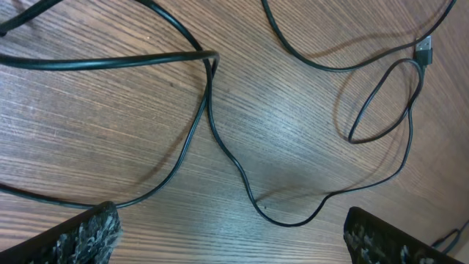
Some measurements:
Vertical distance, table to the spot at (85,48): 0.0 cm
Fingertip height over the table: 9.8 cm
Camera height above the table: 16.5 cm
